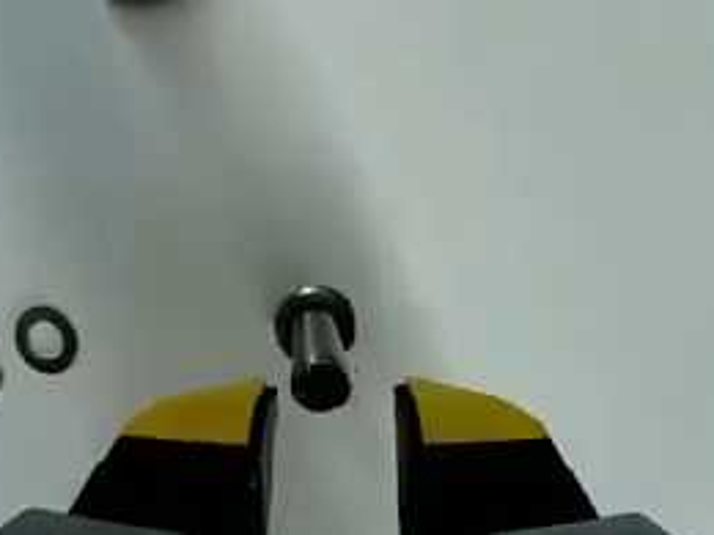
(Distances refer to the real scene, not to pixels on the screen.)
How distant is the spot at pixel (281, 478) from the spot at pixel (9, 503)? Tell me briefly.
roughly 8.5 centimetres

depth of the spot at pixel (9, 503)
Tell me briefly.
About 14.6 centimetres.

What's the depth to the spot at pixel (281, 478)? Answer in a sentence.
The depth is 15.2 centimetres.

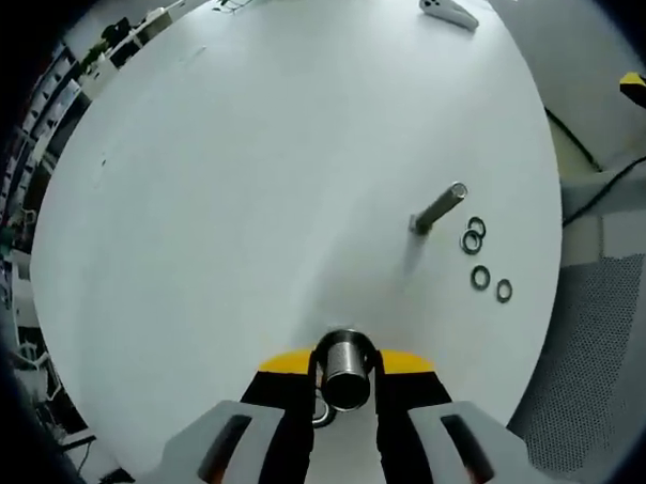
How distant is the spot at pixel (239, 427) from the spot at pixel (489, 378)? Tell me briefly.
roughly 18.0 centimetres

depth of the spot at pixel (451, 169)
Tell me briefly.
About 15.9 centimetres.

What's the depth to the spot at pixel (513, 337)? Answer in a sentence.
The depth is 12.4 centimetres.

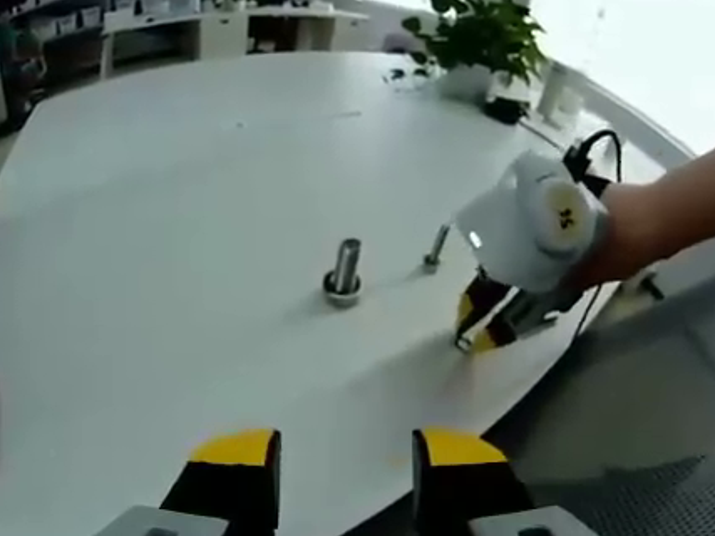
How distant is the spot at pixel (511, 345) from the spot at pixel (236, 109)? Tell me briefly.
roughly 63.6 centimetres

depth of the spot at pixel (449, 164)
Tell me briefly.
About 59.3 centimetres.

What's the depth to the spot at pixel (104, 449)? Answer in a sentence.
The depth is 19.4 centimetres.

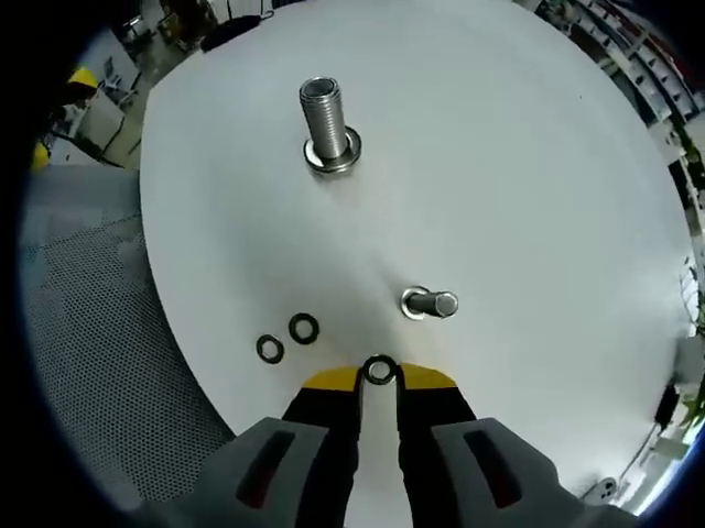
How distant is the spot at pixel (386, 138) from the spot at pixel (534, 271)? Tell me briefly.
roughly 14.6 centimetres

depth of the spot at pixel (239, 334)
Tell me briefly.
About 13.2 centimetres.

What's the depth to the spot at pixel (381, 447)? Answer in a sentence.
The depth is 12.2 centimetres.

